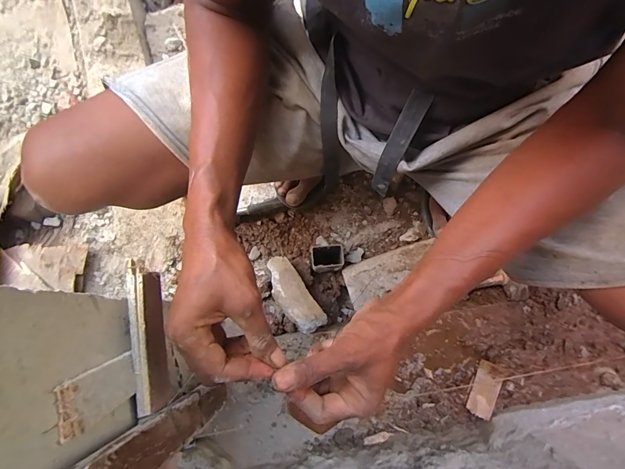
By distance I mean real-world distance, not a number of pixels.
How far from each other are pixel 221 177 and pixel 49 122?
20.6cm

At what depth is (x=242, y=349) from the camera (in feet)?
1.095

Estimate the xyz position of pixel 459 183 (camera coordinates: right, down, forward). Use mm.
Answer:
(189, -66, 451)

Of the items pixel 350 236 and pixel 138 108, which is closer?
pixel 138 108

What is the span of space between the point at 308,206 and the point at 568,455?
0.546 meters

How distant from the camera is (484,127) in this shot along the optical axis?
14.90 inches

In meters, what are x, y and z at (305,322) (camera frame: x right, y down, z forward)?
(-0.013, 0.159, 0.630)

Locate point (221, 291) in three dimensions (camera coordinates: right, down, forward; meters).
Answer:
(-0.076, 0.047, 0.290)

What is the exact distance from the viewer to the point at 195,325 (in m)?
0.280

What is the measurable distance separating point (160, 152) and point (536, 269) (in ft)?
1.476

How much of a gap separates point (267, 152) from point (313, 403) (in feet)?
0.956

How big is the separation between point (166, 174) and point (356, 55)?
25.5 cm

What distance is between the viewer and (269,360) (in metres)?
0.309

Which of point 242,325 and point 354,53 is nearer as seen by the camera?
point 242,325

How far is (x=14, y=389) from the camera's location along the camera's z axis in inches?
8.22

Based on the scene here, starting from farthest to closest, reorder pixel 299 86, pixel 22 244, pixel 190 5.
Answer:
1. pixel 22 244
2. pixel 299 86
3. pixel 190 5

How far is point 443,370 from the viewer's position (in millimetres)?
632

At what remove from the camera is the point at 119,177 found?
0.375 m

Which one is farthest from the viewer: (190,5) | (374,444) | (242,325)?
(374,444)

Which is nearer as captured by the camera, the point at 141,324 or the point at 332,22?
the point at 141,324

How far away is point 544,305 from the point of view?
25.41 inches

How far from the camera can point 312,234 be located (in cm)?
71.2

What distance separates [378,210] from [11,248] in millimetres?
707
